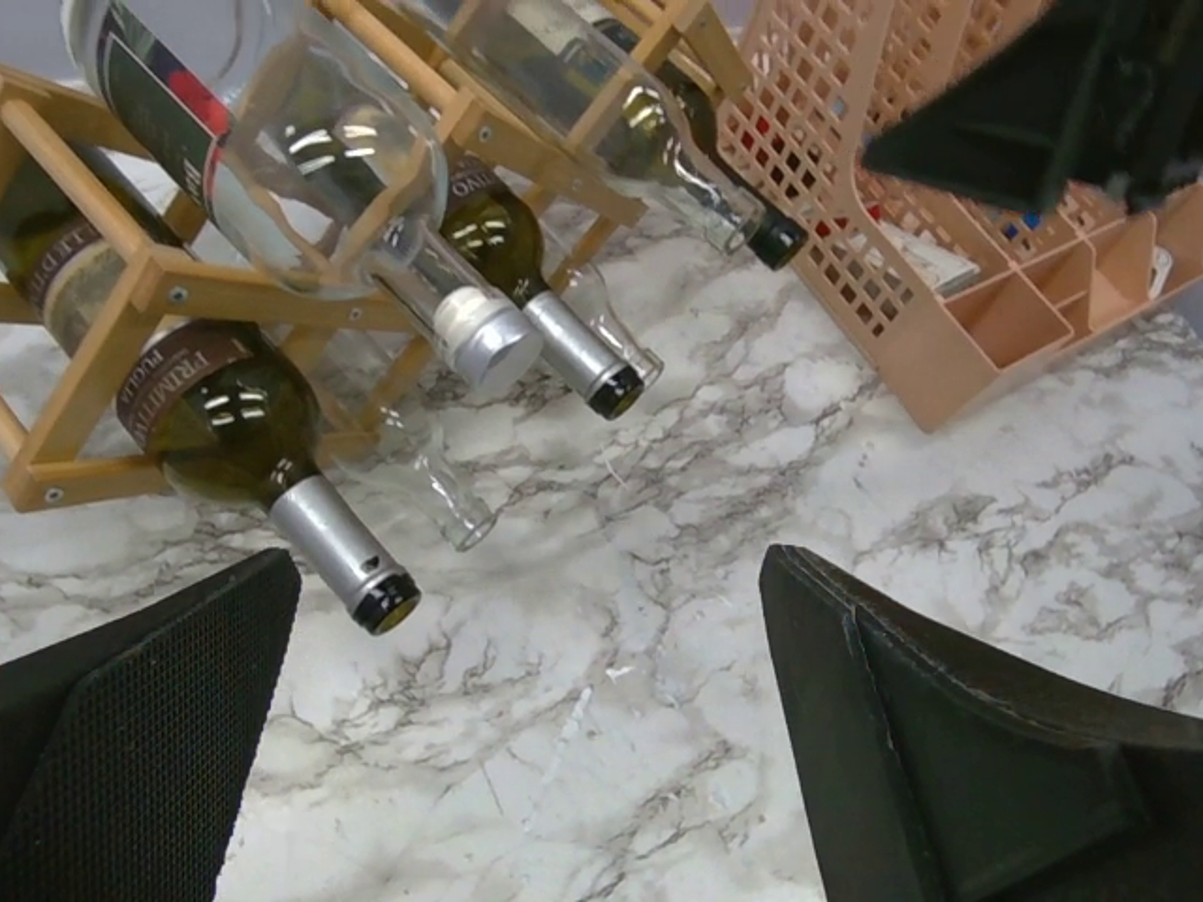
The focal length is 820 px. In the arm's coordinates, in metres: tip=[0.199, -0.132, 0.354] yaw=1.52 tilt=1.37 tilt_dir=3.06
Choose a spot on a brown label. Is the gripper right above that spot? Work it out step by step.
Brown label: pixel (203, 346)
Spot straight below the gripper: (450, 789)
Offset right in the picture ~ -0.118 m
Offset up in the picture ~ 0.146 m
Picture right, in the arm's axes = (cos(yaw), sin(yaw)) = (cos(1.52), sin(1.52)) = (0.051, 0.999)
Picture up, in the arm's axes = (-sin(yaw), cos(yaw)) = (-0.999, 0.051)
Move = offset right * picture right + offset up * picture up = -0.118 * (0.051, 0.999) + 0.146 * (-0.999, 0.051) = (-0.152, -0.110) m
New position = tip + move = (0.199, -0.132) + (-0.152, -0.110) = (0.047, -0.242) m
Length of the move = sqrt((-0.152)**2 + (-0.110)**2) = 0.188 m
Lined up (within 0.02 m)? 0.188 >= 0.02, so no
